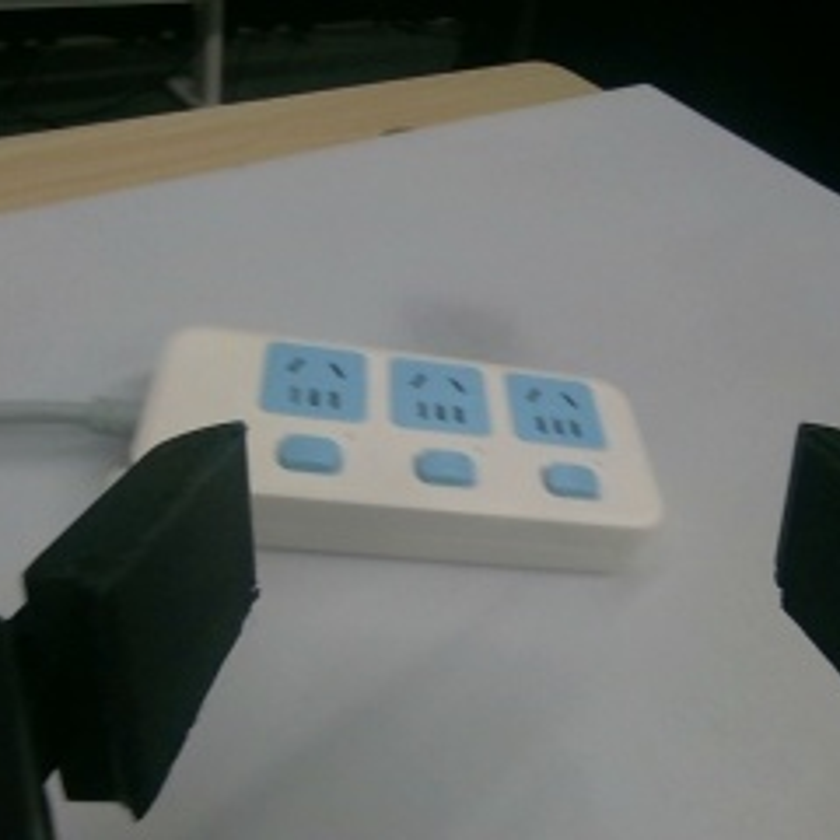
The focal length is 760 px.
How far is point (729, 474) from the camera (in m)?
0.316
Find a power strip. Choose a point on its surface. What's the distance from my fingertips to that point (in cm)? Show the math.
Where the fingertips would meet: pixel (512, 470), depth ≈ 11.4 cm
Power strip: pixel (428, 460), depth ≈ 23.9 cm
Ahead = object depth − fingertip depth = 23.9 − 11.4 = 12.5 cm
Right of the fingertips ≈ -1.6 cm
Down from the fingertips ≈ 0.5 cm
Total distance = √(ahead² + right² + down²) = √(12.5² + (-1.6)² + 0.5²) = 12.6 cm
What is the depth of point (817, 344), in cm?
40.4
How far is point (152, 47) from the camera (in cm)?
200.6
